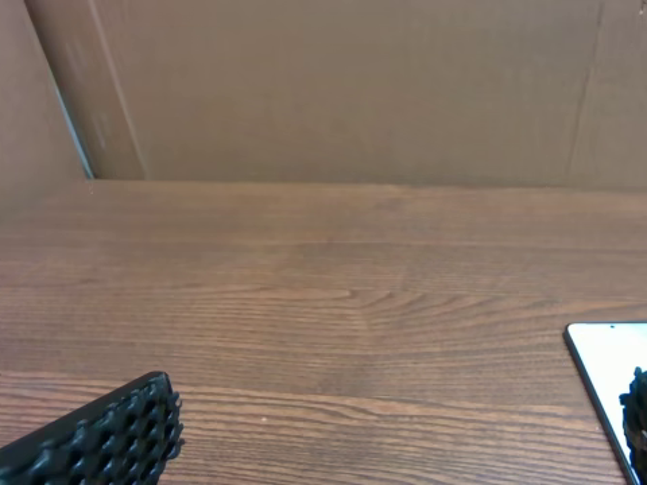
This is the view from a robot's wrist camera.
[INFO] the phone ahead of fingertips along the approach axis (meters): 0.188
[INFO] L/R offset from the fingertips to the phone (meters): 0.168 right
